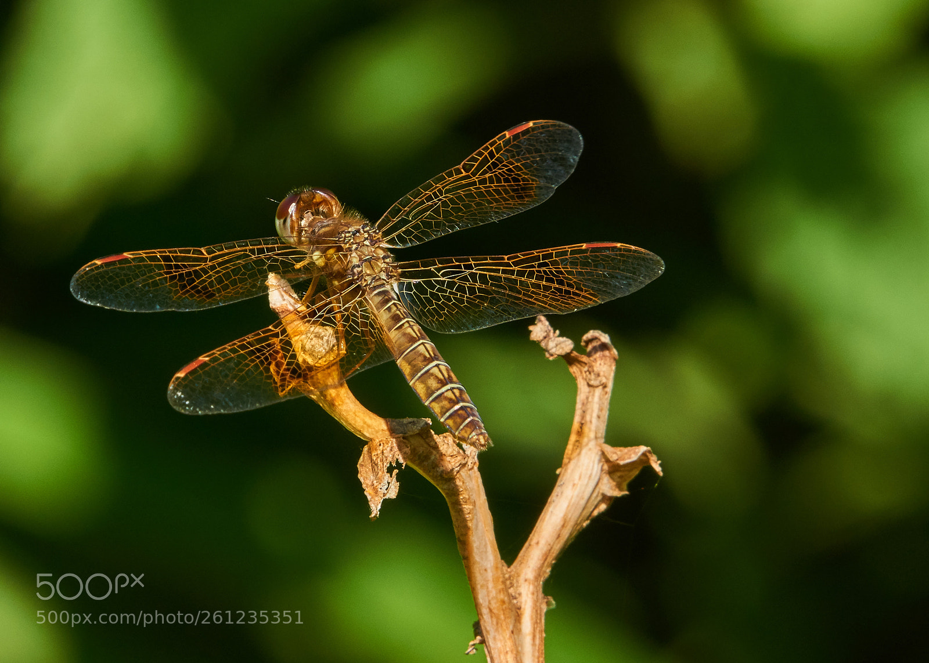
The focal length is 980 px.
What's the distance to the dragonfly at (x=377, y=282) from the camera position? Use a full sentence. From the look of it, the dragonfly at (x=377, y=282) is 4.3 cm from the camera.
